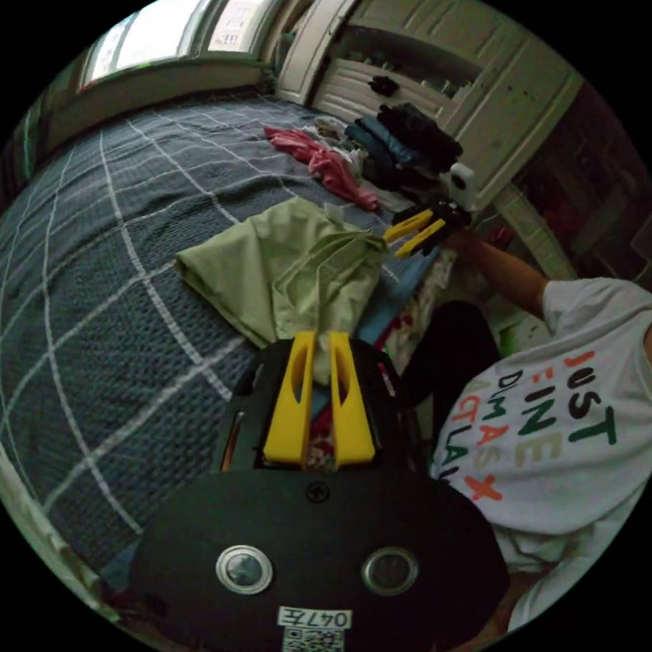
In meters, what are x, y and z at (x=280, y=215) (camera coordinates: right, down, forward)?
(-0.086, -0.216, 0.360)

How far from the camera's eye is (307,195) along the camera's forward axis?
19.91 inches

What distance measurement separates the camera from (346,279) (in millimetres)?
342

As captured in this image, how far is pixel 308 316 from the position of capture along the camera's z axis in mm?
292

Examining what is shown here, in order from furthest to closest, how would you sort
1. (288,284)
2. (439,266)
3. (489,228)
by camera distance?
(489,228), (439,266), (288,284)

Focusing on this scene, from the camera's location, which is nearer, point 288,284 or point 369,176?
point 288,284

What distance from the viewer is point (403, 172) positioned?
2.017ft

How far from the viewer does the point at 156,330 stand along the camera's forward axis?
0.674 feet

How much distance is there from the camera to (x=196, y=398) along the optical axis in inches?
7.49

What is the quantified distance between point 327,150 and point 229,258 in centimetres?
55.9

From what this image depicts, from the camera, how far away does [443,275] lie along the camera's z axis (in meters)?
0.614

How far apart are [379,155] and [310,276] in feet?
2.119

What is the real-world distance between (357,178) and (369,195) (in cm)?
12.1

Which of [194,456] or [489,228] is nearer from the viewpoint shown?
[194,456]

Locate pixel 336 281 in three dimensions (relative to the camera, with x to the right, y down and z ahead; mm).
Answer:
(18, -74, 337)

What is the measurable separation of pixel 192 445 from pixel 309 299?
9.76 inches

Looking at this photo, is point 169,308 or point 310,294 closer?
point 169,308

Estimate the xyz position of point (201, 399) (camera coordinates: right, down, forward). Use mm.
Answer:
(-137, 80, 192)

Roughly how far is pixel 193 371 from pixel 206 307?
0.094 metres

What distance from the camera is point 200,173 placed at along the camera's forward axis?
1.296 feet

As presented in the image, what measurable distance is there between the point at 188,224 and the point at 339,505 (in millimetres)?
451

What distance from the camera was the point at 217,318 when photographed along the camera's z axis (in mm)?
254

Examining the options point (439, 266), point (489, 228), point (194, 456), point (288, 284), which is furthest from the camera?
point (489, 228)
